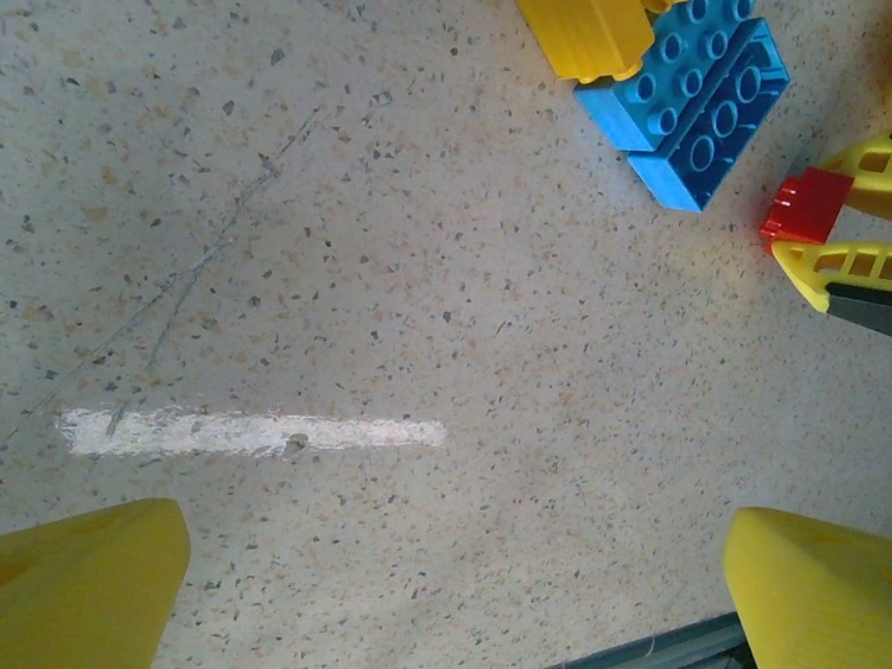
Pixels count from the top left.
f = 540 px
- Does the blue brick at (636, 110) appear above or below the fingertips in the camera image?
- above
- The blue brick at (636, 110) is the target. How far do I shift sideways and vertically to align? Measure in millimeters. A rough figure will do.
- 61 mm right, 57 mm up
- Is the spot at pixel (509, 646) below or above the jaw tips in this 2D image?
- below
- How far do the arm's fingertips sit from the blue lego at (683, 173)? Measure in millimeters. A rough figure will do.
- 171 mm
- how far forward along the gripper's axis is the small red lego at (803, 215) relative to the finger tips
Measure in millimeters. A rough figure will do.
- 176 mm
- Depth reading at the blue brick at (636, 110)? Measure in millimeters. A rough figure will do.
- 183 mm
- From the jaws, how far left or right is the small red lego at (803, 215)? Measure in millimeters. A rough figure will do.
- 157 mm right
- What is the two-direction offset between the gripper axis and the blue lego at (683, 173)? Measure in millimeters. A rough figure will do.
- 86 mm right, 34 mm up
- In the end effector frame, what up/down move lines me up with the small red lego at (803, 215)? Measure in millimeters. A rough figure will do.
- 10 mm up
